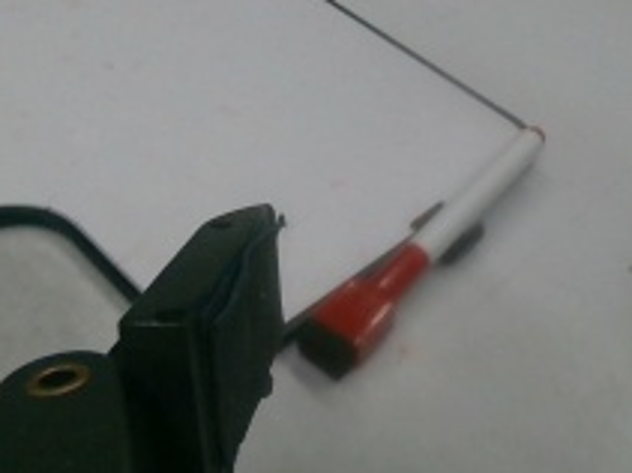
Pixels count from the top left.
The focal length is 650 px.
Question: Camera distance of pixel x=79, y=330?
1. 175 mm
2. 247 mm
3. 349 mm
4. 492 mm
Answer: 1

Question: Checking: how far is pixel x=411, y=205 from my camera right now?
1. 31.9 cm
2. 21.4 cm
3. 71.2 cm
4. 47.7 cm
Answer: 2

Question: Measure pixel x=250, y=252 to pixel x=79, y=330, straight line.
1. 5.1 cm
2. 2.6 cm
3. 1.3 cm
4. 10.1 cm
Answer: 4

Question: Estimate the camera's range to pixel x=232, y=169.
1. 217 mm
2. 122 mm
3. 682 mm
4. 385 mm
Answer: 1

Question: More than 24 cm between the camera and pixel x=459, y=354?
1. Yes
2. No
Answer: 2

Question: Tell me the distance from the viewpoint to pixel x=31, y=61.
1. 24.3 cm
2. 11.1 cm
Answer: 1

